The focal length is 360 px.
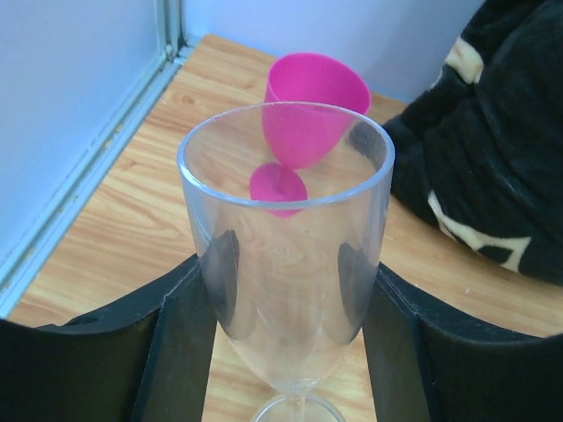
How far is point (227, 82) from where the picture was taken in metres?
0.507

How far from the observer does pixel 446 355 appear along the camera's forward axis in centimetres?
6.0

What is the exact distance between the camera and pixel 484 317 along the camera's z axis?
1.283ft

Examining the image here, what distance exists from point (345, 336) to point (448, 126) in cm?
33.2

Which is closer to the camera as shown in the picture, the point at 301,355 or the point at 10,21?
the point at 301,355

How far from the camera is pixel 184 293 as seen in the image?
0.096 meters

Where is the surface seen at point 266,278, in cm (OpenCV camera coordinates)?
(-0.4, 1.7, 8.8)

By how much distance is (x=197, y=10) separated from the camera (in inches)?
21.09

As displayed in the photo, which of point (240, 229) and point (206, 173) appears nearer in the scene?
point (240, 229)

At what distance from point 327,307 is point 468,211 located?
32.2 centimetres

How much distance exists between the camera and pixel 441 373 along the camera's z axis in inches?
2.46

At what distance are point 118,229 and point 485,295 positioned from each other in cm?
40.8

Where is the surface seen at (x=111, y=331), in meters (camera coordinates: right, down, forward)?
(-0.029, 0.021, 0.062)

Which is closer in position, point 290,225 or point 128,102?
point 290,225

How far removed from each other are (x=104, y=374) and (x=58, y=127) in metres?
0.408

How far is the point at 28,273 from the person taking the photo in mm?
342

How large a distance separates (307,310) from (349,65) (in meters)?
0.523

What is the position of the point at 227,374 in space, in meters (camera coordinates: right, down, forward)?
(-0.046, 0.142, 0.312)

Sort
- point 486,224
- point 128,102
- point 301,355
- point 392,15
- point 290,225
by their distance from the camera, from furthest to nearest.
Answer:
1. point 128,102
2. point 392,15
3. point 486,224
4. point 301,355
5. point 290,225

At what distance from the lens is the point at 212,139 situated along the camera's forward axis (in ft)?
0.370

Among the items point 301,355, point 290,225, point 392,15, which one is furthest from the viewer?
point 392,15

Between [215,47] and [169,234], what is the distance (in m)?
0.319

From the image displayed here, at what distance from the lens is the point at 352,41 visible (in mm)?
516
